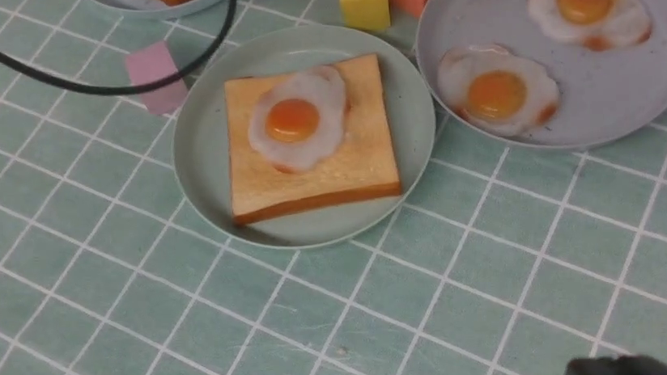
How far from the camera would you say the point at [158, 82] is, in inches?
21.2 inches.
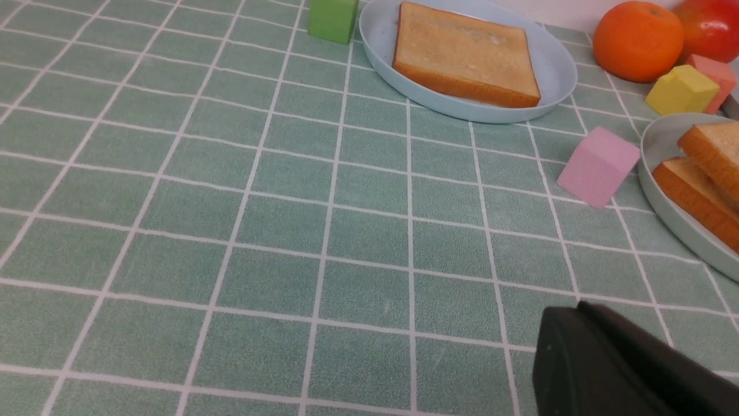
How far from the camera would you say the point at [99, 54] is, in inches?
14.1 inches.
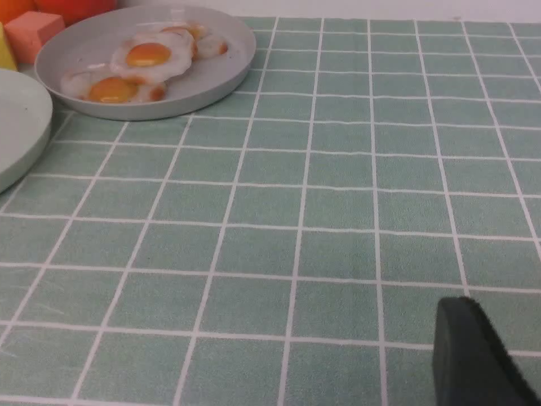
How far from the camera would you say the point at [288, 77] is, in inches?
17.9 inches.
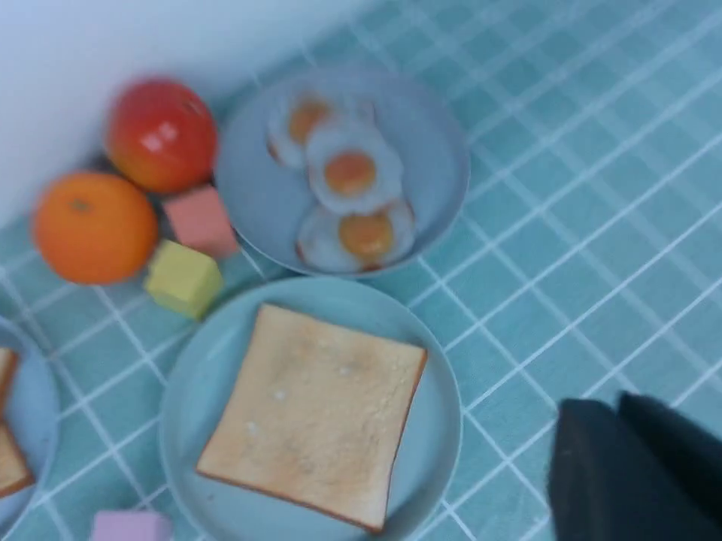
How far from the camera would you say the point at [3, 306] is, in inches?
18.4 inches.
